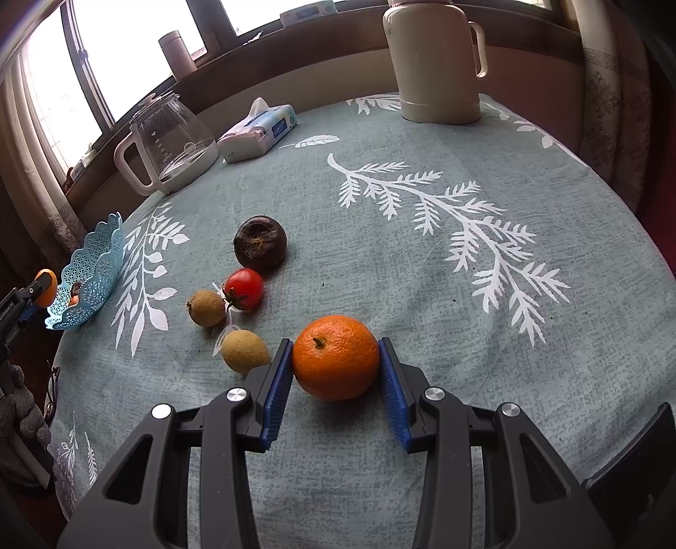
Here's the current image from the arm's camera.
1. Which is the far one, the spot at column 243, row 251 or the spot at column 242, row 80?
spot at column 242, row 80
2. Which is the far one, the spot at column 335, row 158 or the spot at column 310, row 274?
spot at column 335, row 158
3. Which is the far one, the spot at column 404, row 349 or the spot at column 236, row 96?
spot at column 236, row 96
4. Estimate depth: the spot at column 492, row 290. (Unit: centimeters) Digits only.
12.7
